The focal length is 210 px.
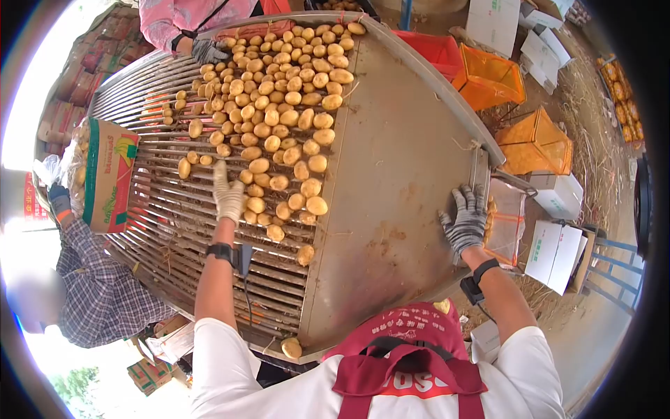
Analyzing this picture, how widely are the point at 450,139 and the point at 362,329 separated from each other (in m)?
0.493

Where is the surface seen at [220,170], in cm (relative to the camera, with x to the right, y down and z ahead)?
(-25.4, -8.9, 46.8)

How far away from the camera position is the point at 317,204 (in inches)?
18.13

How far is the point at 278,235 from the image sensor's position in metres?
0.482

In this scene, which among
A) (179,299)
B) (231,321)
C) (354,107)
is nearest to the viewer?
(231,321)

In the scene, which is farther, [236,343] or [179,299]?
[179,299]

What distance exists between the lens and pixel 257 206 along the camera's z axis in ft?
1.606

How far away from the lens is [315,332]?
0.508m

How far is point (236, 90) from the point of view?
1.501 feet

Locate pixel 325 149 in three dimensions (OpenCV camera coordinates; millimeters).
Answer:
(0, -135, 486)

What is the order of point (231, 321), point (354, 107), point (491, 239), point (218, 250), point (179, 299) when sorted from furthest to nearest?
1. point (491, 239)
2. point (179, 299)
3. point (354, 107)
4. point (218, 250)
5. point (231, 321)

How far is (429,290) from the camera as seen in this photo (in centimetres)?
46.8

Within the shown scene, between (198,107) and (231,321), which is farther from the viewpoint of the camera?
(198,107)

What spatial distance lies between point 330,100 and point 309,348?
637 millimetres

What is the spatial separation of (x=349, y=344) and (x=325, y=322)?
0.450 feet

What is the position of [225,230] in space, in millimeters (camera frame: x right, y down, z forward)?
(-216, 51, 425)

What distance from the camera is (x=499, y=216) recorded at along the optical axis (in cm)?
63.8

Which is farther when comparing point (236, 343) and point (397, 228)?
point (397, 228)

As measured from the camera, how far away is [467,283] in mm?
362

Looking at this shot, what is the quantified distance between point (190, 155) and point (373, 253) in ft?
1.847

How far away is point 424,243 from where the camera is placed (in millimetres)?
476

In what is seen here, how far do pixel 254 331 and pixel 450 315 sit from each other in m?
0.552

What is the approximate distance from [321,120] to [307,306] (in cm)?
45.7
